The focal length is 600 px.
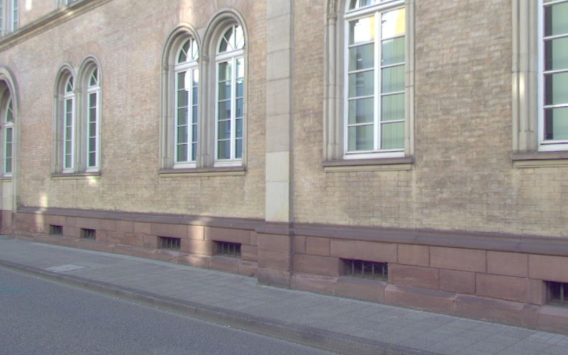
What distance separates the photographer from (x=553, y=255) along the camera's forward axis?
19.4 feet

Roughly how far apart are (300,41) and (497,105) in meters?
3.35

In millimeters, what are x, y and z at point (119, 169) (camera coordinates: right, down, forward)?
(-3613, -174, 13482)

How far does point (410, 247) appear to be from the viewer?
23.6ft

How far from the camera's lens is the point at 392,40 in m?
8.33

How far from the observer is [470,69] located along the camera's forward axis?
6.70m

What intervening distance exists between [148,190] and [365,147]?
5.54 meters

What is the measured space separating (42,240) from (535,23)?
13.7m

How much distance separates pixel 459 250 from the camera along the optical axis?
673 centimetres

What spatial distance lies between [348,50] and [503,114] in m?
2.72

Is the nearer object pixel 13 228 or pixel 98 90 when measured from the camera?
pixel 98 90

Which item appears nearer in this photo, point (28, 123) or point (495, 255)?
point (495, 255)

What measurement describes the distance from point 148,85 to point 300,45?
4894 mm

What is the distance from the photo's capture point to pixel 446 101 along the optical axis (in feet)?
22.8

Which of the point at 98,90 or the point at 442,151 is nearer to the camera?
the point at 442,151

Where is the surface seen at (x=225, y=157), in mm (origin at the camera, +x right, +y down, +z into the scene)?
(-1081, -372, 11442)

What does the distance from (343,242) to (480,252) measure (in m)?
2.02

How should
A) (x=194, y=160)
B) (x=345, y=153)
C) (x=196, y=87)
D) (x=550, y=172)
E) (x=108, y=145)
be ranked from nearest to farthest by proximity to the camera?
(x=550, y=172) → (x=345, y=153) → (x=196, y=87) → (x=194, y=160) → (x=108, y=145)

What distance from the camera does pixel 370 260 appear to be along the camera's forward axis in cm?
770

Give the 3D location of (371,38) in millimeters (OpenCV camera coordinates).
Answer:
(1315, -2002, 8738)

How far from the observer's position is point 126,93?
43.5 ft

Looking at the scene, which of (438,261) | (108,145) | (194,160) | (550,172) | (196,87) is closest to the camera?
(550,172)

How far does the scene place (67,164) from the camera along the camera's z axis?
1635 cm
